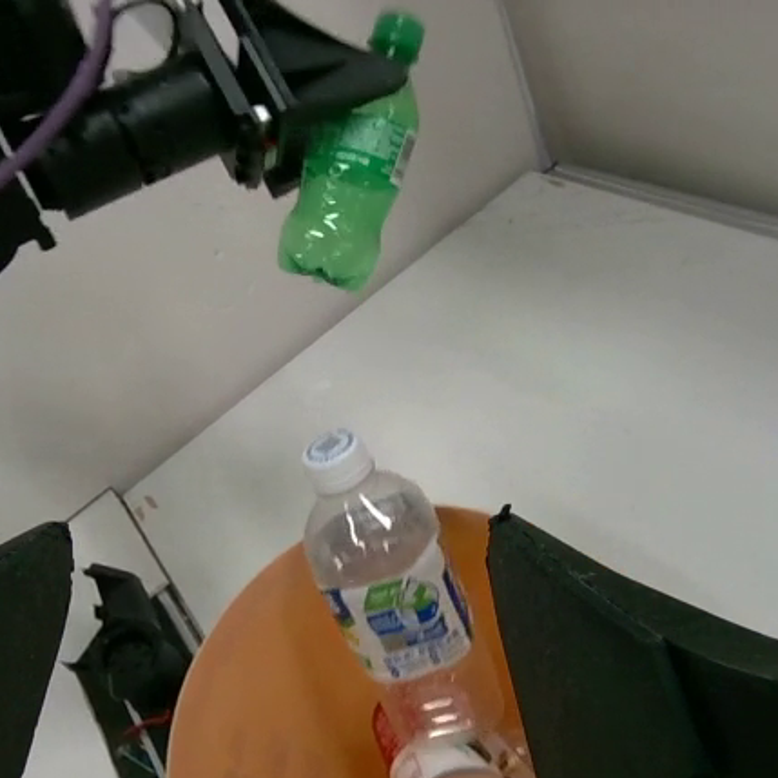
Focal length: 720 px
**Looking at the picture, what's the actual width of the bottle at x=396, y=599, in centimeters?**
6.3 centimeters

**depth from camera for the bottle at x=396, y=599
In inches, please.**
13.5 inches

